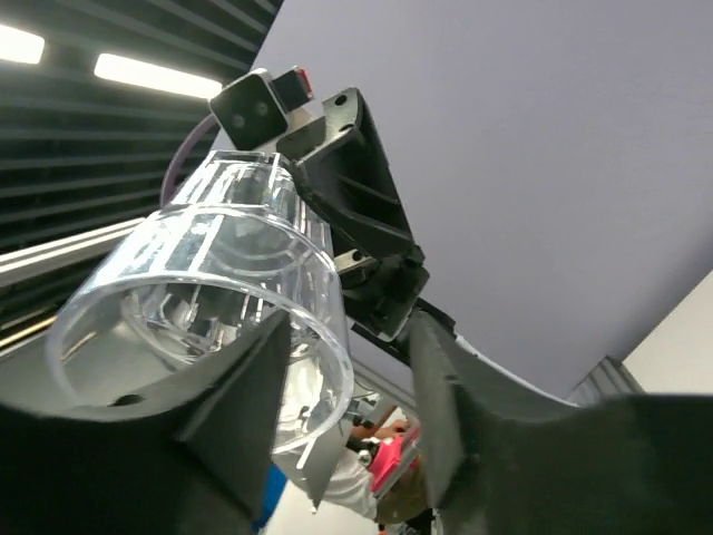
how far away is the spot at pixel (159,41) from the camera in this shot
a) 118 centimeters
b) 246 centimeters
b
how far away is the spot at pixel (667,136) from the camera in this shot
a) 72 centimeters
b) 43 centimeters
a
how far away is the spot at pixel (545,46) from the camera in this shot
a) 22 centimeters
b) 40 centimeters
c) 127 centimeters
d) 71 centimeters
d
